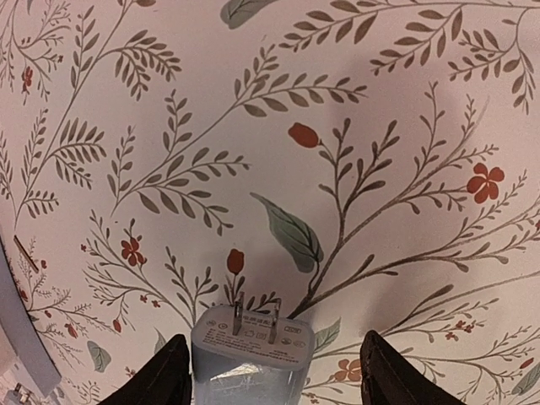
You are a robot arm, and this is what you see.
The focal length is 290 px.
How far do I shift left or right to line up with the pale blue two-pin plug seen at (249,354) in cm? Answer in a sentence. Answer: Laterally, the pale blue two-pin plug seen at (249,354) lies away from the gripper tips by 0.8 cm left.
